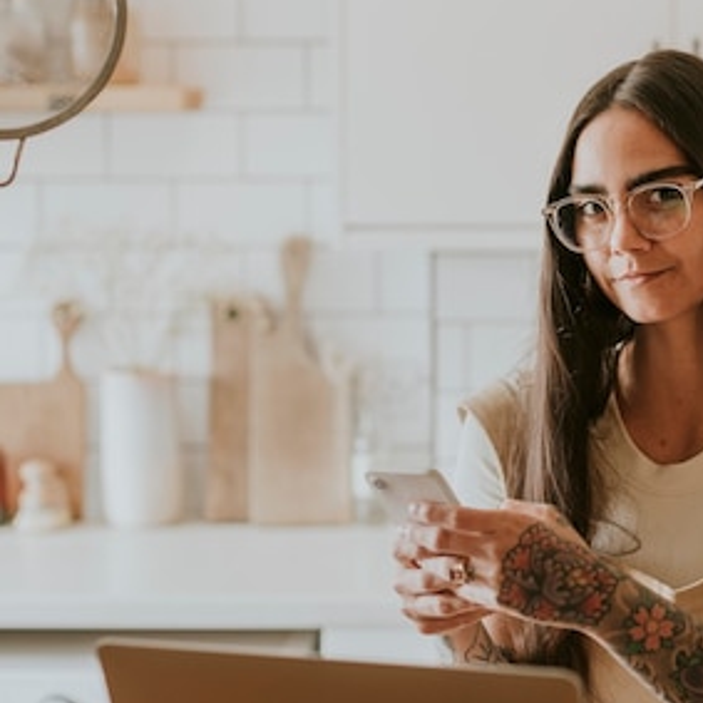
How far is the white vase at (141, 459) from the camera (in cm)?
374.2
